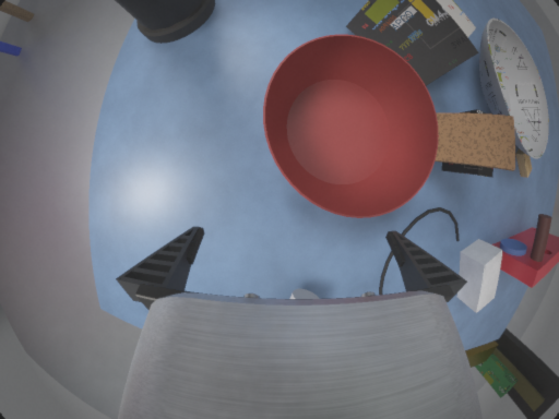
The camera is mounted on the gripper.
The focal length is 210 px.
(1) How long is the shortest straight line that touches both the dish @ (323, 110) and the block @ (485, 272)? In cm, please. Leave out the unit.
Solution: 17
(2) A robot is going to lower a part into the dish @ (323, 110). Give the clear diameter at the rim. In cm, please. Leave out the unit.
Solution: 13
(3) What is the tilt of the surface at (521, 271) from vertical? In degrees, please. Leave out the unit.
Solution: 0
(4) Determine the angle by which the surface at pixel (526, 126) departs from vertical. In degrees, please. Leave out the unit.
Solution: 45
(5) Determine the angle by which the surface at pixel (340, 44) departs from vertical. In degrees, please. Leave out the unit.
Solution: 6
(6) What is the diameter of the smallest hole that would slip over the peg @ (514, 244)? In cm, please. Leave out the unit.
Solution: 5
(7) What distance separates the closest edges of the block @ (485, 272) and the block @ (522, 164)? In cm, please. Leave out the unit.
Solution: 16
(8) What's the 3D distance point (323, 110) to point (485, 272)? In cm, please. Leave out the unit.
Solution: 27
